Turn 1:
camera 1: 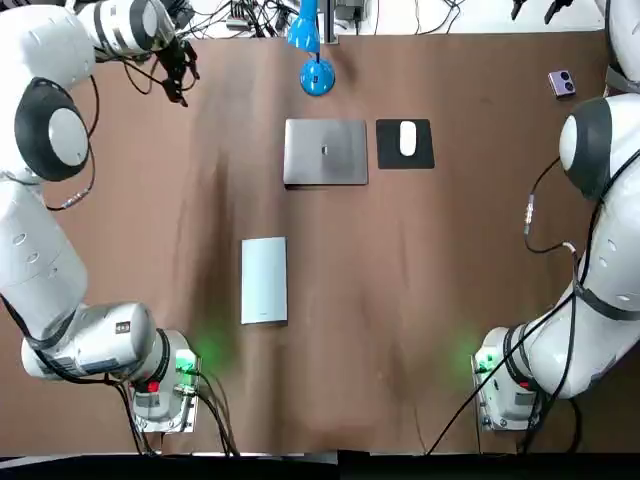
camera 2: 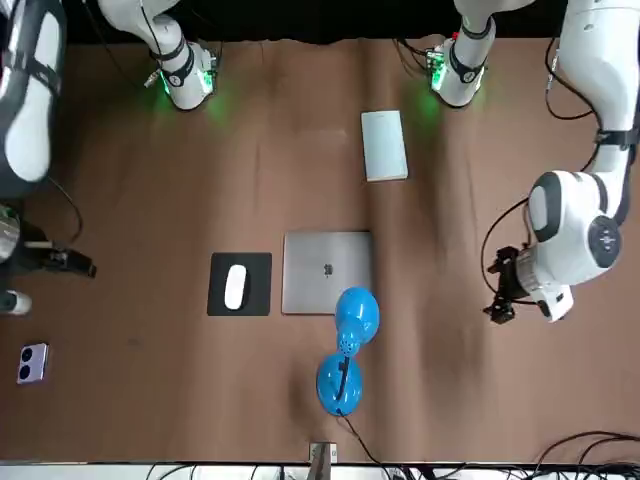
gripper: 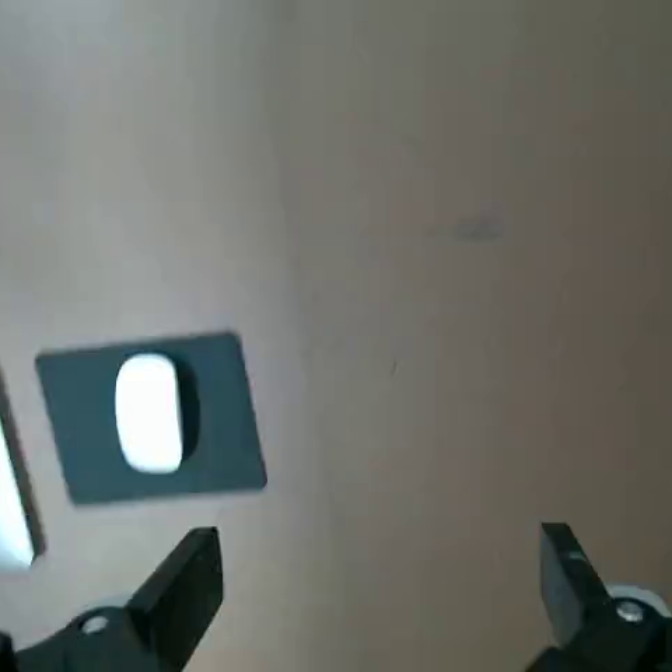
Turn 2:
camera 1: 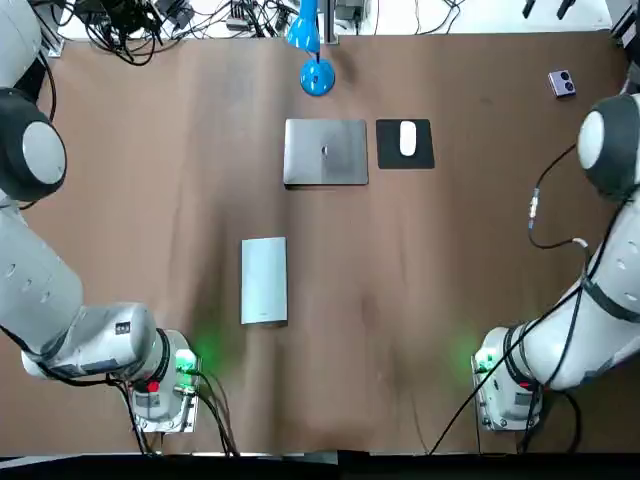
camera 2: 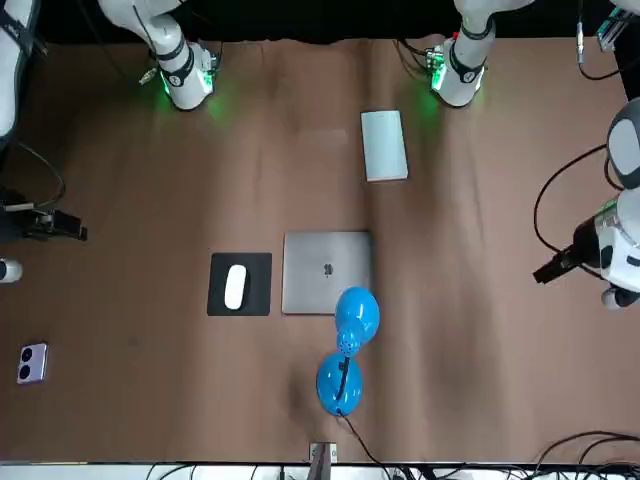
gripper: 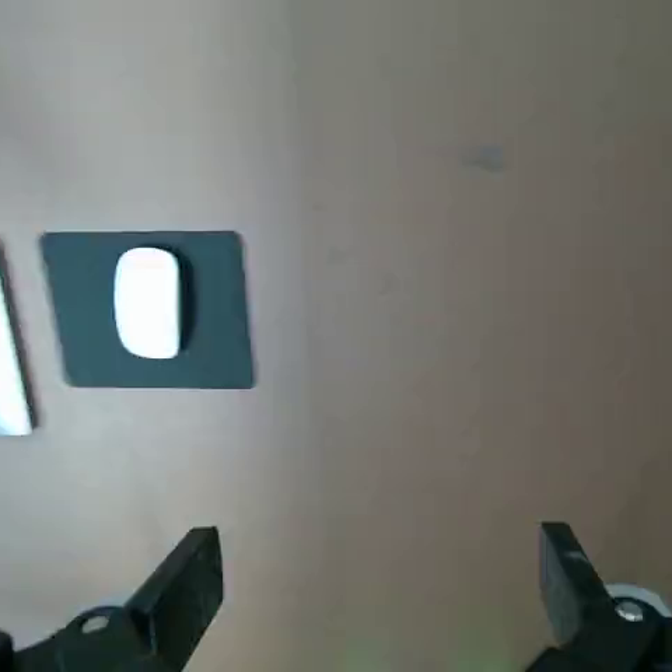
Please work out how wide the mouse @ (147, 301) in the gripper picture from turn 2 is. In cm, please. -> A grasp on the mouse @ (147, 301) in the gripper picture from turn 2 requires a jaw opening of about 6.8 centimetres.
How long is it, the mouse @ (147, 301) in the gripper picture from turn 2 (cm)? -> Tip to tip, the mouse @ (147, 301) in the gripper picture from turn 2 measures about 11.1 centimetres.
